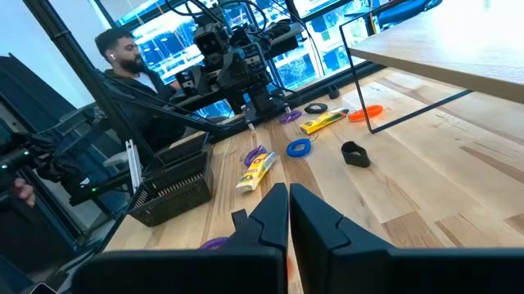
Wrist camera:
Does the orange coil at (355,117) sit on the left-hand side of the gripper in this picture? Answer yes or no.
No
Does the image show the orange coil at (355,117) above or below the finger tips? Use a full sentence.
The orange coil at (355,117) appears above the finger tips in the image.
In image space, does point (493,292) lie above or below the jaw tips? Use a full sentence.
In the frame, point (493,292) is below the jaw tips.
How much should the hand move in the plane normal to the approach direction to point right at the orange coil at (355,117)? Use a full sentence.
Aligning the claw with the orange coil at (355,117) in the gripper frame takes 158 mm to the right and 68 mm down.
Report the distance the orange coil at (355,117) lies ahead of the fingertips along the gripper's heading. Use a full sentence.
Ignoring sideways offset, the orange coil at (355,117) is ahead of the fingertips along the tool axis by 400 mm.
